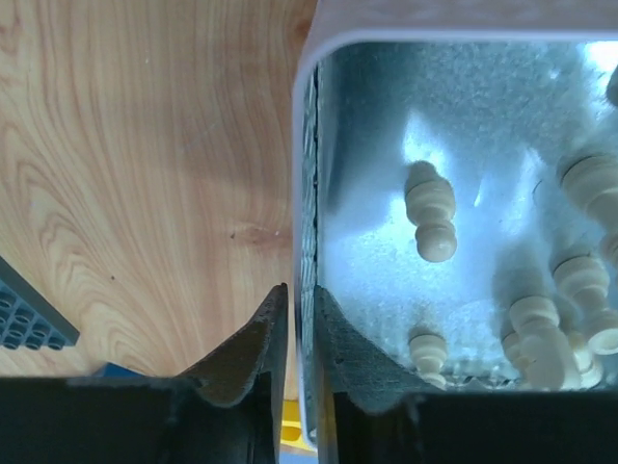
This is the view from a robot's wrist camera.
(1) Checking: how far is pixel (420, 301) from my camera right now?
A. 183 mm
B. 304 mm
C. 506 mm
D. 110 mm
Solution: A
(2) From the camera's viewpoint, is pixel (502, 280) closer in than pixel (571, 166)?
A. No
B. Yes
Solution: A
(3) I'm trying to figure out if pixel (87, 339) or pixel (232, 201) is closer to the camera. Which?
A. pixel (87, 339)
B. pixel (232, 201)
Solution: B
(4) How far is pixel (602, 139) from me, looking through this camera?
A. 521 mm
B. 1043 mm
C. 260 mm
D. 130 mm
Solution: D
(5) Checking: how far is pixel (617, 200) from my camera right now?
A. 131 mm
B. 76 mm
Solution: A
